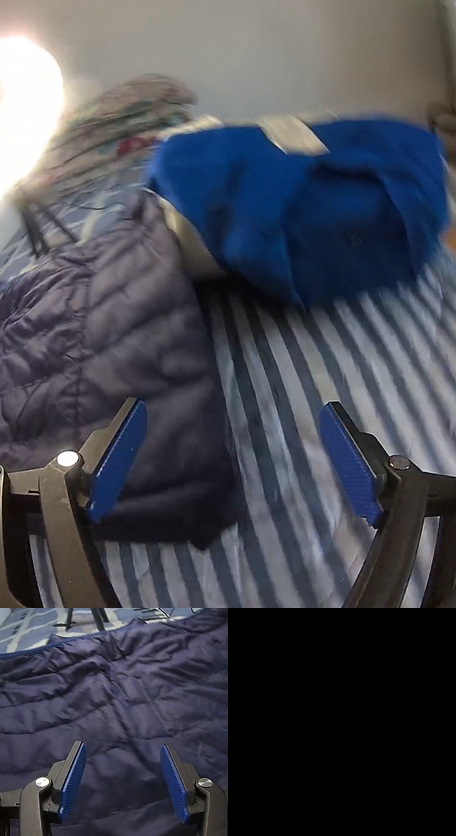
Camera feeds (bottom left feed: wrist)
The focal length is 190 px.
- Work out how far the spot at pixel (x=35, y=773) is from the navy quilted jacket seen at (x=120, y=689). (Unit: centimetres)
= 13.7
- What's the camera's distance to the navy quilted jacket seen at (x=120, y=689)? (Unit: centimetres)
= 22.4
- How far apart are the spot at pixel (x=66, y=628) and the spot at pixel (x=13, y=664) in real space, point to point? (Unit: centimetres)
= 19.5
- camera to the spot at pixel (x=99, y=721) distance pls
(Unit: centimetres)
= 19.9
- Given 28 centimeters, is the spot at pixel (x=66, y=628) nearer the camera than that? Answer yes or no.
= no
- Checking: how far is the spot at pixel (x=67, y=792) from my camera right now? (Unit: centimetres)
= 8.1
